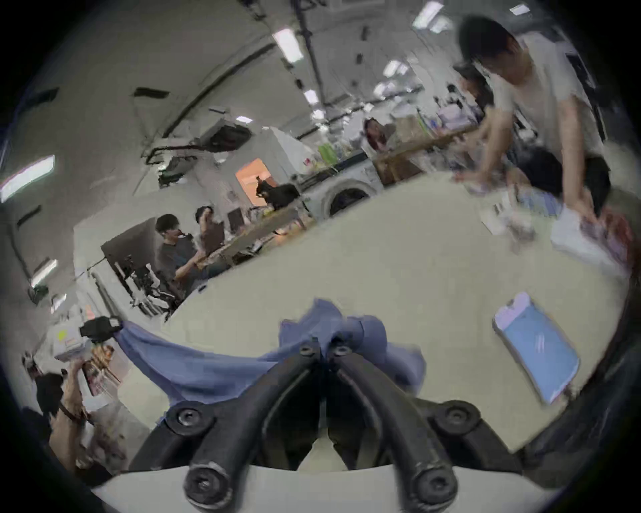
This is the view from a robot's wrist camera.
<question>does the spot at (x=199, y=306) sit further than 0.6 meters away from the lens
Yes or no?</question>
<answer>Yes.</answer>
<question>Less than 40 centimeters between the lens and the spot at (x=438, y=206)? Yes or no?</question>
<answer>No.</answer>
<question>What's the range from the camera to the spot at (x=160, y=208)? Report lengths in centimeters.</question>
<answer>379.4 centimeters.</answer>
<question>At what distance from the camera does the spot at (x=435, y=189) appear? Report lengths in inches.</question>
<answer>31.7 inches.</answer>
